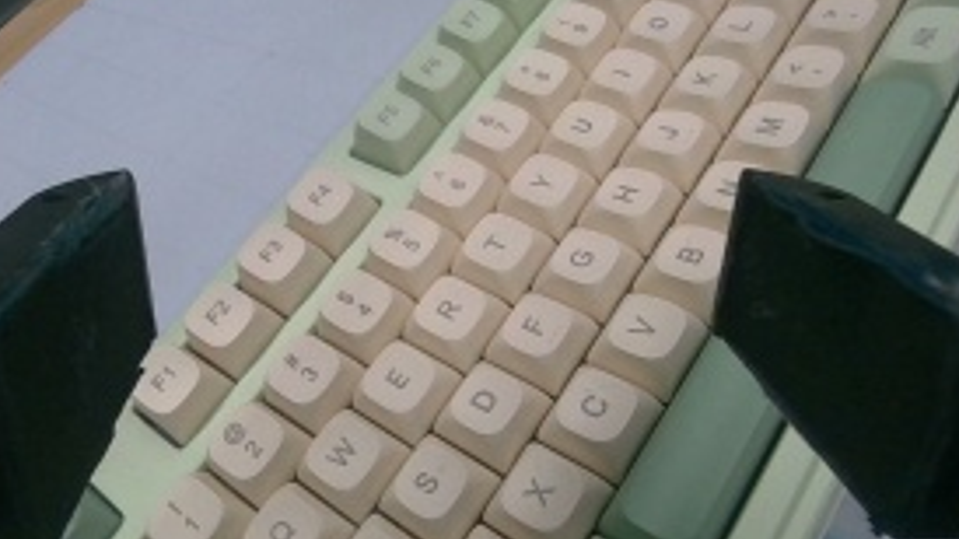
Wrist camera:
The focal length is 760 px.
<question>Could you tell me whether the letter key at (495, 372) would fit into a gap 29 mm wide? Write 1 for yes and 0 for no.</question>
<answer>1</answer>
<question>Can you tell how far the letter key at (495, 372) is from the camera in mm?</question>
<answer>152 mm</answer>
